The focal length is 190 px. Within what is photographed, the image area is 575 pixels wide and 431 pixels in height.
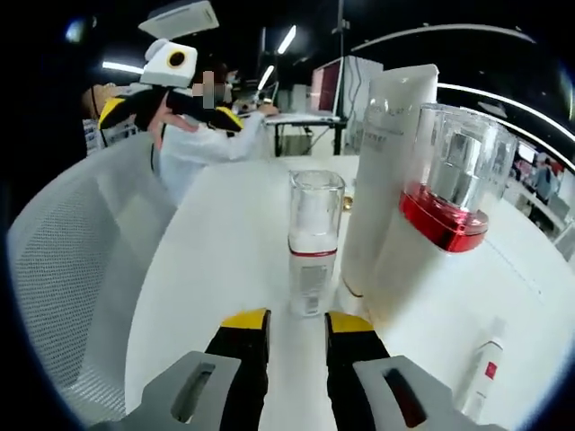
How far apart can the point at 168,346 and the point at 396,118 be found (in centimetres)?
23.4

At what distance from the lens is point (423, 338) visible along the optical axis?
12.5 cm

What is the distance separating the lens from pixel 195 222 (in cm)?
27.4

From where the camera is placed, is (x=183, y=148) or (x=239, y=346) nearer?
(x=239, y=346)

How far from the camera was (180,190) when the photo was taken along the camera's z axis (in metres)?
0.612

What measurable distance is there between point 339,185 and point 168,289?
202 millimetres

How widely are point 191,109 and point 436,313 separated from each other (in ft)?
1.258

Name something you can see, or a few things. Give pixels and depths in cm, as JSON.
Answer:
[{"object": "tall white tube", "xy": [382, 171], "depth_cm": 9.3}, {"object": "white table", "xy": [225, 260], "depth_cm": 20.9}]

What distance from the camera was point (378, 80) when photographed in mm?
81

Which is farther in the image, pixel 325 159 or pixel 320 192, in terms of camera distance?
pixel 325 159

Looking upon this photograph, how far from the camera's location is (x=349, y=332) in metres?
0.081

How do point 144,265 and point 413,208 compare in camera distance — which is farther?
point 144,265

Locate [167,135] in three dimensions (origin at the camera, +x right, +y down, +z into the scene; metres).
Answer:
(-0.452, -0.304, 0.484)

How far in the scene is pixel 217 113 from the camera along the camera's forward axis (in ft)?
0.635

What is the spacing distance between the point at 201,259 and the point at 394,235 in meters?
0.211

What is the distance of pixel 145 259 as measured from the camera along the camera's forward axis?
203mm

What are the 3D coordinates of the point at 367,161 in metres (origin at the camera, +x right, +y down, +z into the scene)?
(0.041, -0.038, 0.107)

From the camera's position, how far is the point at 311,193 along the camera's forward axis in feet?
0.302
